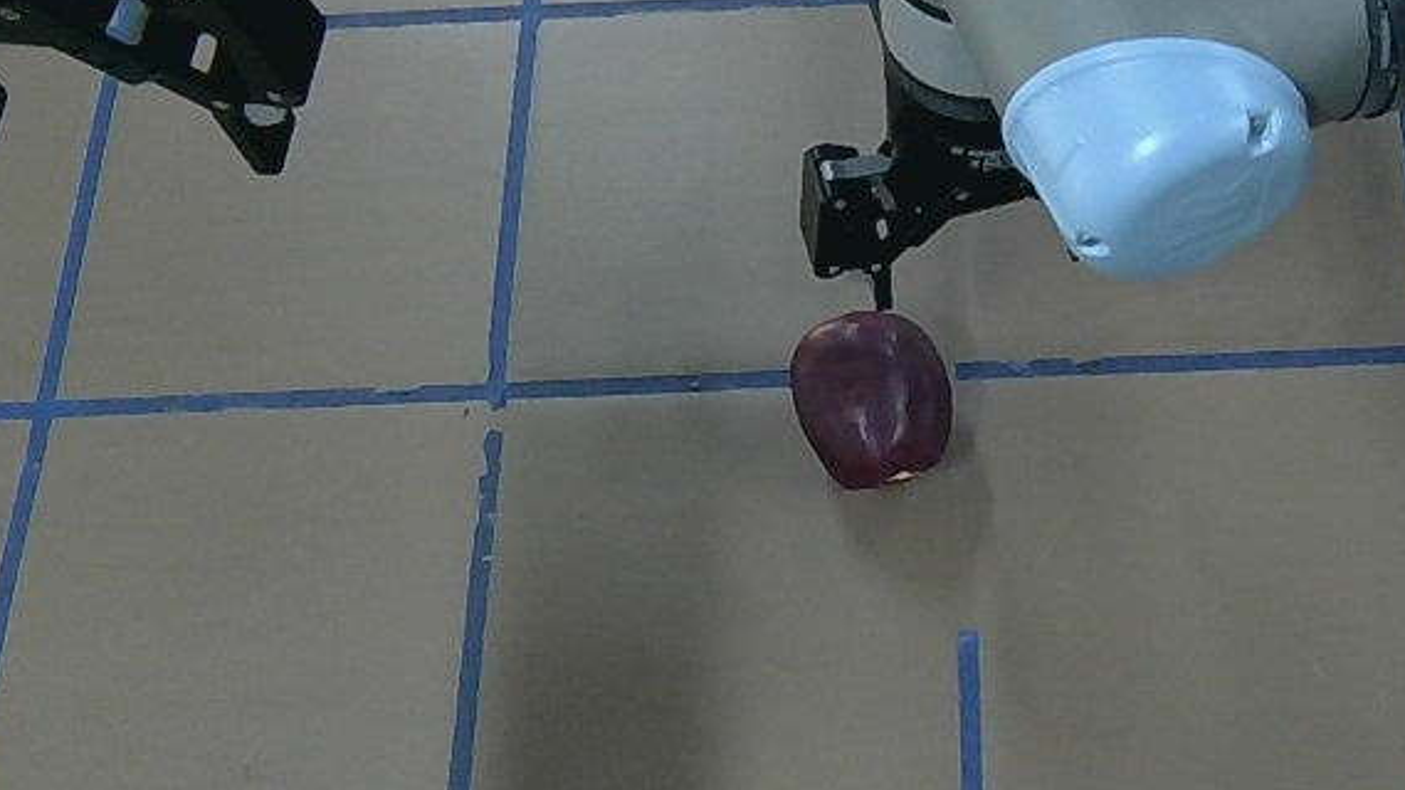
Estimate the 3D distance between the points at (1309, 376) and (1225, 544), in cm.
10.0
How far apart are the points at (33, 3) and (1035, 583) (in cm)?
52.0
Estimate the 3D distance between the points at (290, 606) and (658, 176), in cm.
29.4
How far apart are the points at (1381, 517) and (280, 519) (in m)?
0.55
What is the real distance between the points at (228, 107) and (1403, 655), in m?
0.57
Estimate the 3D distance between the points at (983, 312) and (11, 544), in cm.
50.7
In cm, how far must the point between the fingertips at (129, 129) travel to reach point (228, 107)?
6.6
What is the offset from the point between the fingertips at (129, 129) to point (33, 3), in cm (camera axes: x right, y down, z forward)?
1.7, -1.8, -8.9
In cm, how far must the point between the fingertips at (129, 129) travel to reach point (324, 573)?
37.8
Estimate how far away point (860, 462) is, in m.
0.81
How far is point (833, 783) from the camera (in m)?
0.80
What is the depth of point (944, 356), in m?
0.85
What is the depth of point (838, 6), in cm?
98.3
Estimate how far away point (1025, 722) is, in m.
0.81
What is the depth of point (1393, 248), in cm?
90.1
